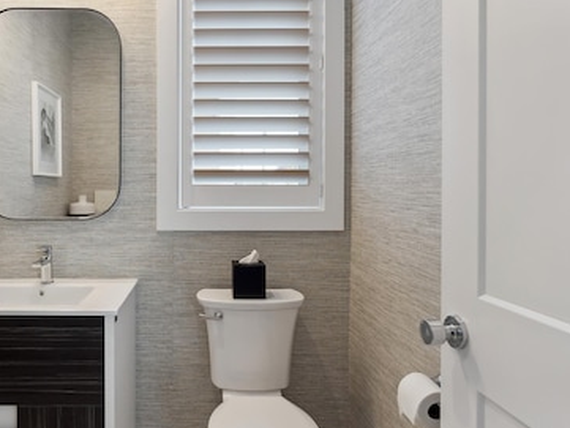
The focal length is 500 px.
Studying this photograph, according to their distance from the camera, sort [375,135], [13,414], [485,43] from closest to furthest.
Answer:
[485,43]
[13,414]
[375,135]

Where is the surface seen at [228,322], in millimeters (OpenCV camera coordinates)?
(-221, 410, 1906)

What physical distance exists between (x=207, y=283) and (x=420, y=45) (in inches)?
47.3

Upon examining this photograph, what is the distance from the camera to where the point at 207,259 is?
82.3 inches

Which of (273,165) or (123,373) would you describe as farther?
(273,165)

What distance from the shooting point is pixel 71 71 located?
6.42ft

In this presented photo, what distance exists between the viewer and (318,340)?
2.19 metres

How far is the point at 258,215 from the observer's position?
2.09 m

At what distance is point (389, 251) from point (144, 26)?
1.32m

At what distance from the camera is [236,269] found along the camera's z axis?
1928 mm

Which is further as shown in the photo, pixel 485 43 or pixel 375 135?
pixel 375 135

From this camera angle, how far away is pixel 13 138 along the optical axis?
1920 mm

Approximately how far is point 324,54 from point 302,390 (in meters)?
1.41

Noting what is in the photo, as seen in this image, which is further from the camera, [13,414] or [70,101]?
[70,101]

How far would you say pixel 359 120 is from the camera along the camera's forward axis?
203 cm

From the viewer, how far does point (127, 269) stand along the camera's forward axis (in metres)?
2.04

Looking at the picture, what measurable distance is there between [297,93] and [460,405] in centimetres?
145

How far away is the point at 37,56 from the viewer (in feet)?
6.36

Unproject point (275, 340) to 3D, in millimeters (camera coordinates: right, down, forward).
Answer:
(-45, 474, 1934)

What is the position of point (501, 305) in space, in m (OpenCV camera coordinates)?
(0.31, 0.13, 0.82)

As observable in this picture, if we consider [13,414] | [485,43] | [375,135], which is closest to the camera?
[485,43]

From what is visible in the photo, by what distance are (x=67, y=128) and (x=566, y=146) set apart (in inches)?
71.0

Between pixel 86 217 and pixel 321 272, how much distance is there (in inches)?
39.9
